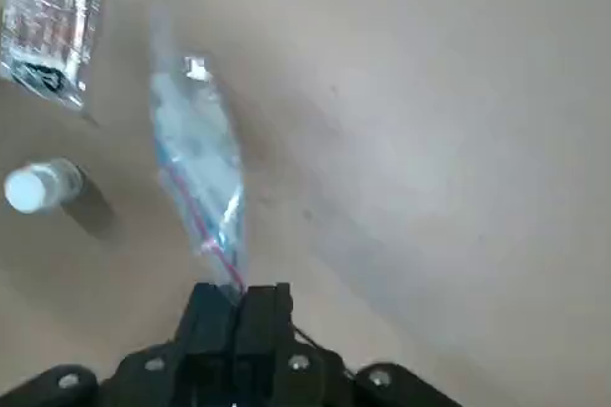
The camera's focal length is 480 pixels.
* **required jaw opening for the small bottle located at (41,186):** 34 mm.
